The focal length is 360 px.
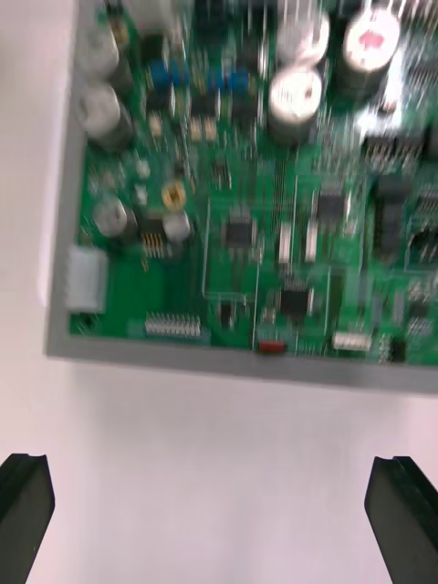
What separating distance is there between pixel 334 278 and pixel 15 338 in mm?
281

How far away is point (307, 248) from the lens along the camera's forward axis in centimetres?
13.3

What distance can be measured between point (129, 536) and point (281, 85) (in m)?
0.319

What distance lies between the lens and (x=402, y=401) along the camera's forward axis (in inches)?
10.10

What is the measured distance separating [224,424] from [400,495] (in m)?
0.201

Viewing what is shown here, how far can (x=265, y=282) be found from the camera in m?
0.136

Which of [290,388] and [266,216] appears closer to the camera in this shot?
[266,216]

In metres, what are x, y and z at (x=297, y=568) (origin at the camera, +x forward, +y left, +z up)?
(0.259, -0.061, -0.201)

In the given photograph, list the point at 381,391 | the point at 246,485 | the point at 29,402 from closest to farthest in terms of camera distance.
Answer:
the point at 381,391 < the point at 246,485 < the point at 29,402

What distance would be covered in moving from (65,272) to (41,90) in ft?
0.890

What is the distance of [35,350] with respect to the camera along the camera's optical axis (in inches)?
11.95

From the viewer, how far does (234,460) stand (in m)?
0.271

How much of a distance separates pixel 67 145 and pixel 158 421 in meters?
0.210

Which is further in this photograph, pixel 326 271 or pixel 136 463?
pixel 136 463

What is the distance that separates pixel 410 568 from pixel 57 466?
0.934ft

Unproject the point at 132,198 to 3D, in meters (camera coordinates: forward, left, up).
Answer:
(0.146, 0.033, 0.039)

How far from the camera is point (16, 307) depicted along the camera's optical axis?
12.20 inches

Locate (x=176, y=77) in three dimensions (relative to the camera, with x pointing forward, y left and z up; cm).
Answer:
(14.5, 1.5, 8.8)

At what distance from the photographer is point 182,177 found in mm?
144

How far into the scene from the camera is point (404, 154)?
0.421ft

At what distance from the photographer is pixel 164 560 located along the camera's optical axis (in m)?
0.273

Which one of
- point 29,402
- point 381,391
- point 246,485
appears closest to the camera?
point 381,391

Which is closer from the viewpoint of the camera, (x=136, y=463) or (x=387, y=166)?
(x=387, y=166)
